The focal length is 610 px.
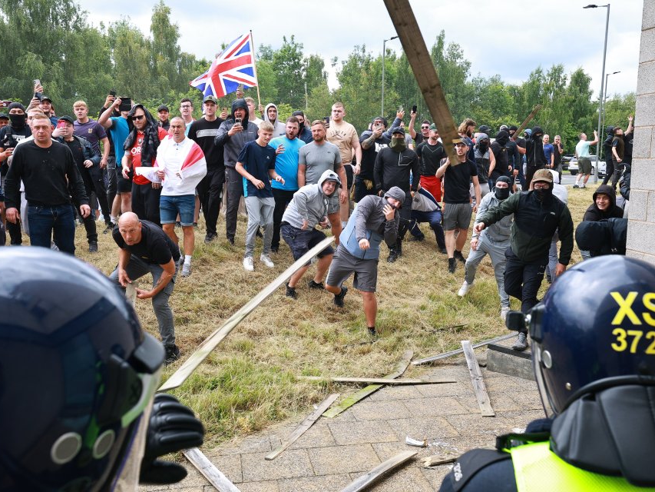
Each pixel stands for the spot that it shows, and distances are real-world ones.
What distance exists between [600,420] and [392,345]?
581 centimetres

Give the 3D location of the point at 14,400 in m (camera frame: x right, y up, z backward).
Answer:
(-0.47, -0.23, -0.91)

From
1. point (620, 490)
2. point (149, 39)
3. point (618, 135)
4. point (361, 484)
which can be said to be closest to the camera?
point (620, 490)

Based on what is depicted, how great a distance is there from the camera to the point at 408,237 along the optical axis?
11303 millimetres

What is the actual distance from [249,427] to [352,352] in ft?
7.13

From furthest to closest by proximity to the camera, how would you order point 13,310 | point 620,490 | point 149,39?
point 149,39 > point 620,490 > point 13,310

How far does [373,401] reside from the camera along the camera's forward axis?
213 inches

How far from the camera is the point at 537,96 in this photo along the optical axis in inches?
2342

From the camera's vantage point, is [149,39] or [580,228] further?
[149,39]

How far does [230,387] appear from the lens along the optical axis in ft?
17.7

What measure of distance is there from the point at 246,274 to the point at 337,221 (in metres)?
1.49

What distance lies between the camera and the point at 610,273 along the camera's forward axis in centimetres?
142

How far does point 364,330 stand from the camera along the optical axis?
729 centimetres

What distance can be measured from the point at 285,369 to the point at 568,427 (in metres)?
5.06

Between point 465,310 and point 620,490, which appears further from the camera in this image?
point 465,310

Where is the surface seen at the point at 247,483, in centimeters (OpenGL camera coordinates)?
(-52, -153, -393)

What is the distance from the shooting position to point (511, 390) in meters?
5.69

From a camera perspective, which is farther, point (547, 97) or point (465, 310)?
point (547, 97)

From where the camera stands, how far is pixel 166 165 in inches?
303

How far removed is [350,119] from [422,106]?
14.3 m

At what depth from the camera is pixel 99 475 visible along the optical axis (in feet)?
3.44

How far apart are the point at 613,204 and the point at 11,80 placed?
4199 centimetres

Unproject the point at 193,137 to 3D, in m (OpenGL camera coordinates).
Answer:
(-1.98, 1.59, -8.97)
